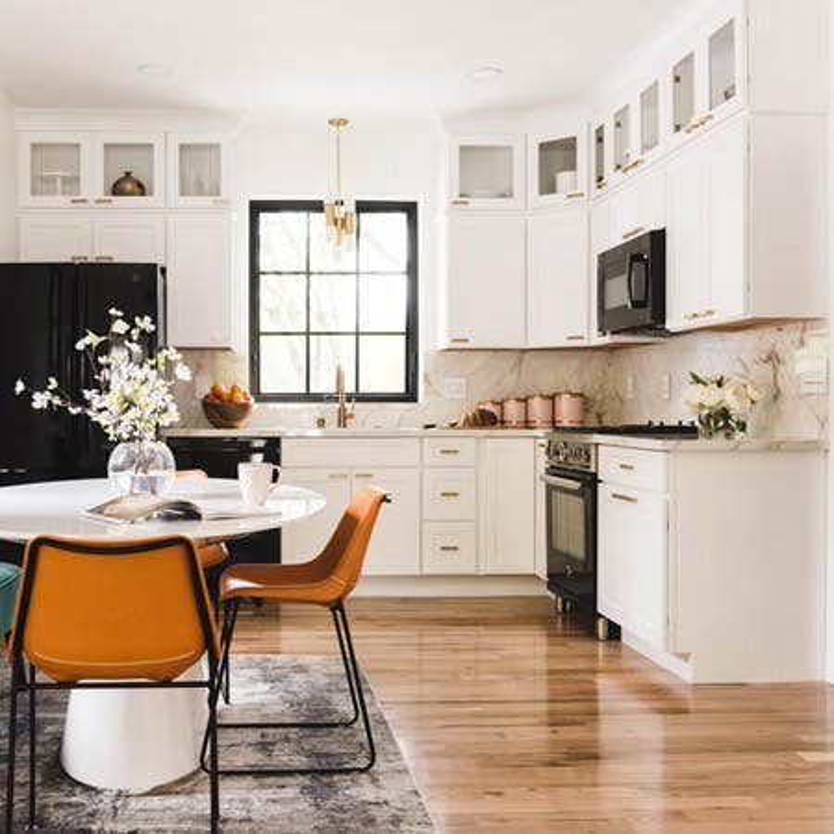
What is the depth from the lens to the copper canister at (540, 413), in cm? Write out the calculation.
Opposite edges: (540, 394), (540, 428)
Actual size across the view ≈ 18.7 cm
Size in pixels = 428 − 394 = 34 px
Focal length ≈ 1080 px
Depth = focal length × actual size ÷ size in pixels = 1080 × 18.7 ÷ 34 = 594.0 cm
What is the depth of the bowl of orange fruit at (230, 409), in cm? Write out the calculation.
Opposite edges: (201, 405), (253, 405)
Actual size across the view ≈ 27.9 cm
Size in pixels = 253 − 201 = 52 px
Depth = focal length × actual size ÷ size in pixels = 1080 × 27.9 ÷ 52 = 579.5 cm
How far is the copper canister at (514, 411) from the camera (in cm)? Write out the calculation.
Opposite edges: (514, 397), (514, 427)
Actual size across the view ≈ 16.6 cm
Size in pixels = 427 − 397 = 30 px
Depth = focal length × actual size ÷ size in pixels = 1080 × 16.6 ÷ 30 = 597.6 cm
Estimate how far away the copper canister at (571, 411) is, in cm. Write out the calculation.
Opposite edges: (569, 392), (569, 427)
Actual size across the view ≈ 19.5 cm
Size in pixels = 427 − 392 = 35 px
Depth = focal length × actual size ÷ size in pixels = 1080 × 19.5 ÷ 35 = 601.7 cm
